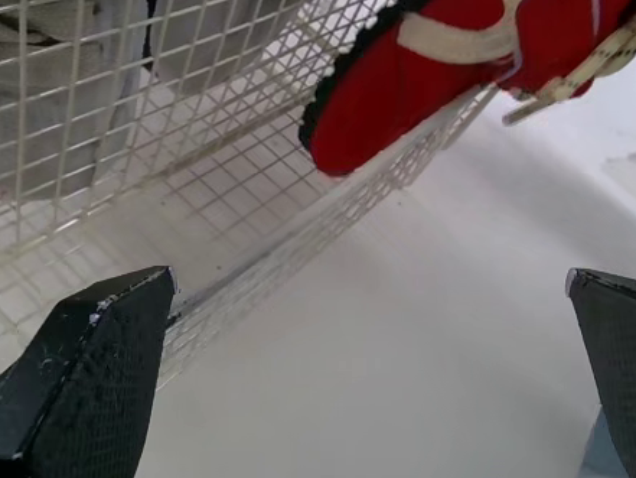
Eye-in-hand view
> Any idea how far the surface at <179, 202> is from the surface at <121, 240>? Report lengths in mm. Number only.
33
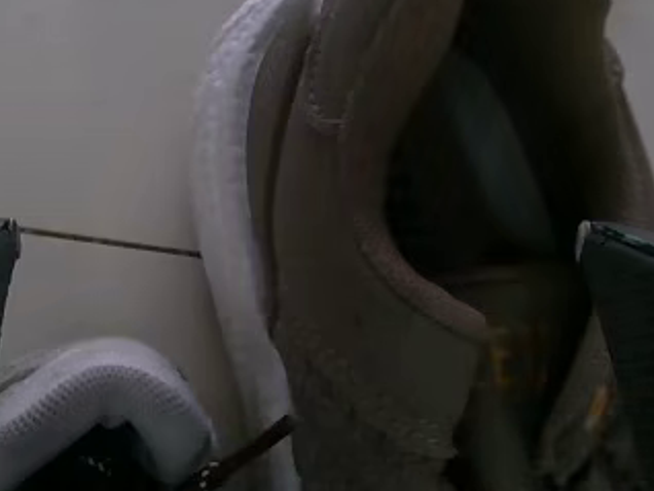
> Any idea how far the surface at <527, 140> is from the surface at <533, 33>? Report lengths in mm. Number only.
18
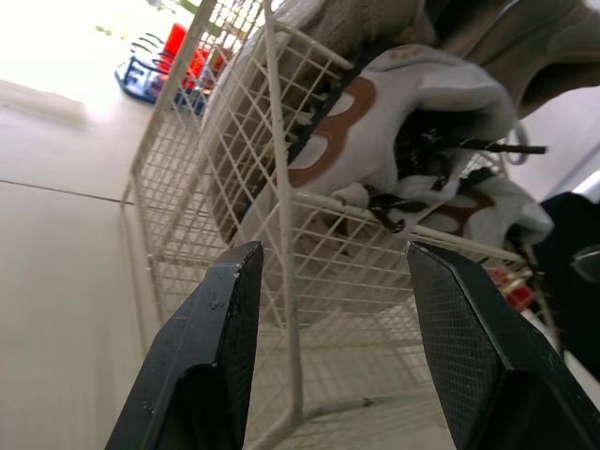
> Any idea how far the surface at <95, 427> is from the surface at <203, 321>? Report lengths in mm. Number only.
151
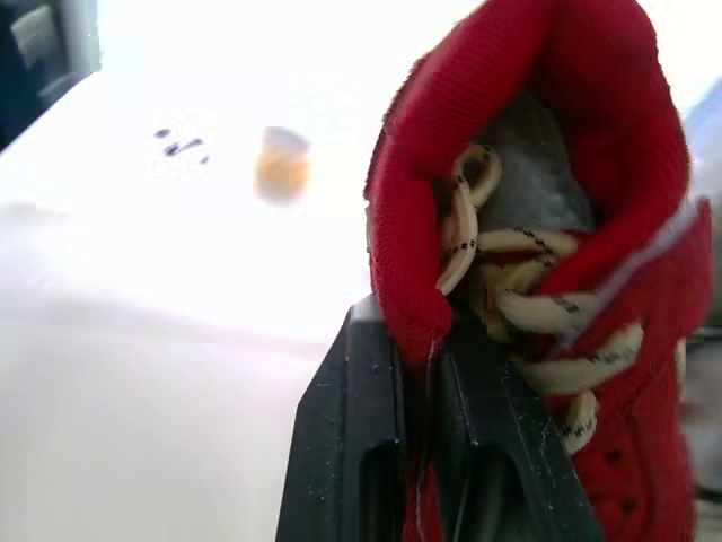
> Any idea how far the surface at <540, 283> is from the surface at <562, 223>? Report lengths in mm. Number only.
13
